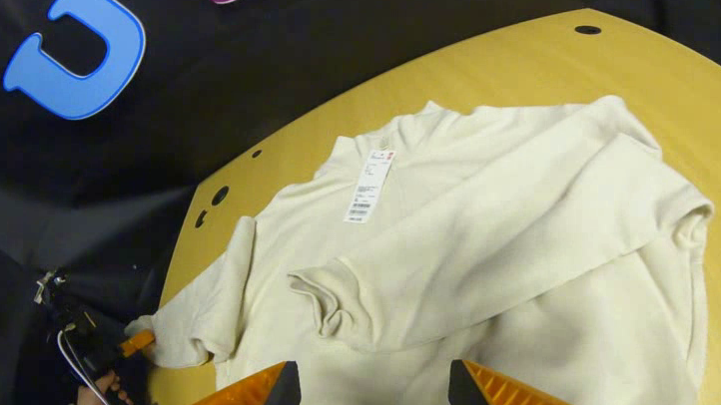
Input: Find the distance between point (177, 353) and the camera. Answer in a sentence.
Output: It's 41.7 cm away.
Input: Find the distance between point (195, 373) and the camera. Answer in a sentence.
Output: It's 37.4 cm away.
Input: Find the distance between point (514, 338) and the camera. Answer in a sentence.
Output: It's 18.7 cm away.
